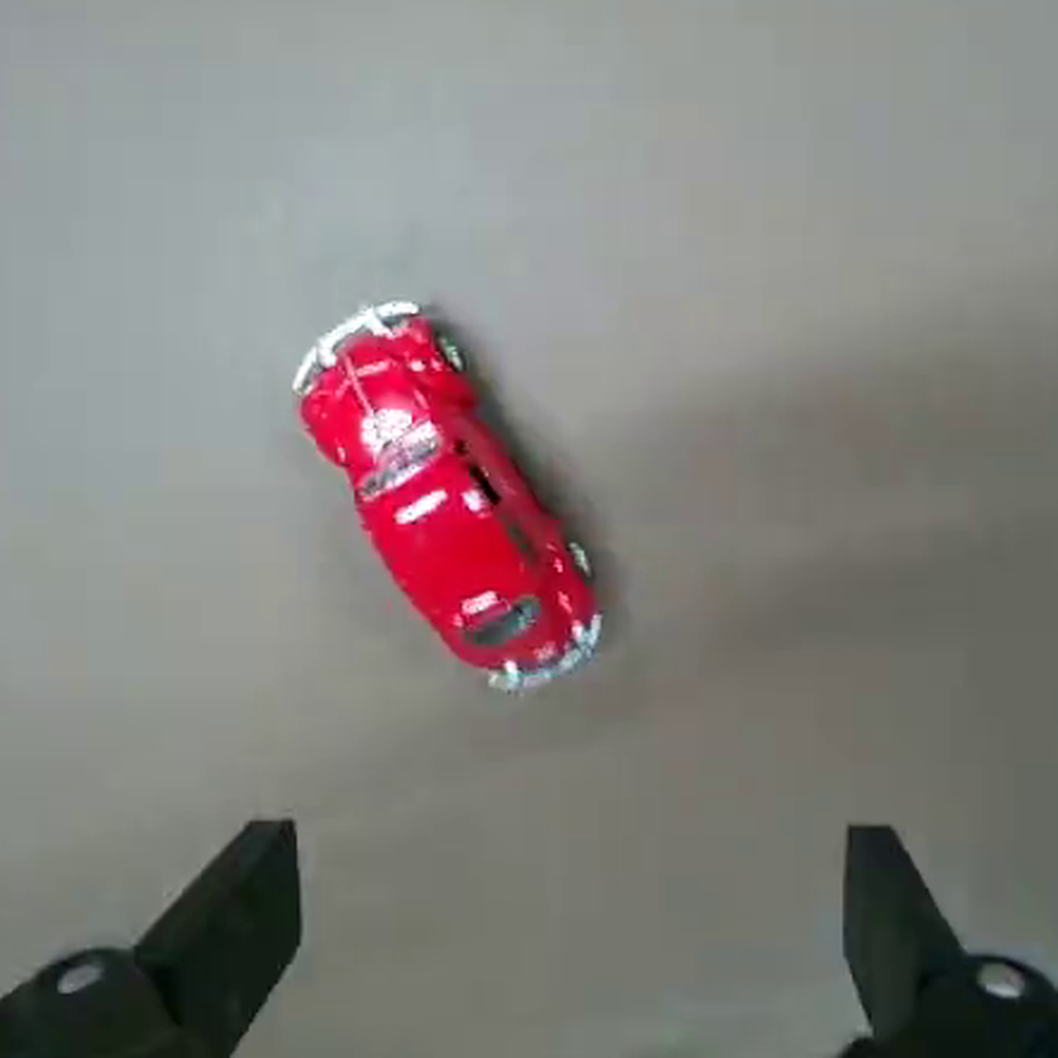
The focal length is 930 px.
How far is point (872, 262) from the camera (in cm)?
25.4
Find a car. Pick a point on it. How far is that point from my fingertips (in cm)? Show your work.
Where the fingertips would meet: at (577, 838), depth ≈ 15.6 cm
Car: at (446, 503), depth ≈ 24.9 cm
Ahead = object depth - fingertip depth = 24.9 - 15.6 = 9.3 cm
Right of the fingertips ≈ -4.0 cm
Down from the fingertips ≈ -6.0 cm
Total distance = √(ahead² + right² + down²) = √(9.3² + (-4.0)² + (-6.0)²) = 11.8 cm
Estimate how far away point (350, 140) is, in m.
0.255
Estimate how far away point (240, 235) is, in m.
0.263
